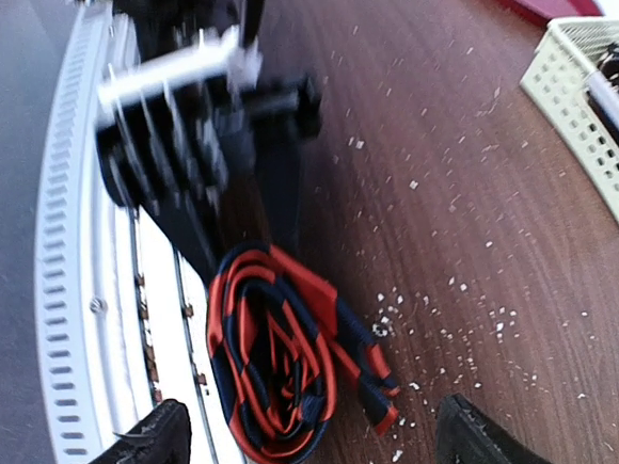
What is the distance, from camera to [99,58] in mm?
278

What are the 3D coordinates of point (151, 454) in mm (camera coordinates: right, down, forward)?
(-37, 52, 68)

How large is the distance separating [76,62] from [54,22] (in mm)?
104

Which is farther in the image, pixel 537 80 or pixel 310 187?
pixel 537 80

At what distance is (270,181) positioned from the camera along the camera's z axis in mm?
146

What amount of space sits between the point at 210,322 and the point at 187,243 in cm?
3.4

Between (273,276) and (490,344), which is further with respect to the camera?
(490,344)

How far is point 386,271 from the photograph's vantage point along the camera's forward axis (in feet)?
0.763

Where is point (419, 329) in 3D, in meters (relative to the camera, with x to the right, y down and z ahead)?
(0.071, 0.063, 0.220)

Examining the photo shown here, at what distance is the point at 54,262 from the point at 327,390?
20.4 cm

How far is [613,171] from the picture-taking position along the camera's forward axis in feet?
0.815

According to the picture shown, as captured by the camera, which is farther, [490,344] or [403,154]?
[403,154]

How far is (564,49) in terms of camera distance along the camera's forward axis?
0.240 meters

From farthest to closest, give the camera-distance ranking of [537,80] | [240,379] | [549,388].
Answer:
[537,80] > [549,388] > [240,379]

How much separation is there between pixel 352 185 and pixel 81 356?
21.9 cm

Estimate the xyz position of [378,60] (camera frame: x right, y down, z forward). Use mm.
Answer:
(64, -158, 304)

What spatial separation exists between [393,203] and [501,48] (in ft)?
0.853

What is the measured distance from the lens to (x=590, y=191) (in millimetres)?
276

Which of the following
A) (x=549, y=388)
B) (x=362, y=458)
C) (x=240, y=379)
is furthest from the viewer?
(x=549, y=388)

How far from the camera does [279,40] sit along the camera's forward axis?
30.3cm

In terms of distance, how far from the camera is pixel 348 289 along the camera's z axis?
0.226m

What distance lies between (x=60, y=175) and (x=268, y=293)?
211 mm

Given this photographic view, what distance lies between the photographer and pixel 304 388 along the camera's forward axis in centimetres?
13.8
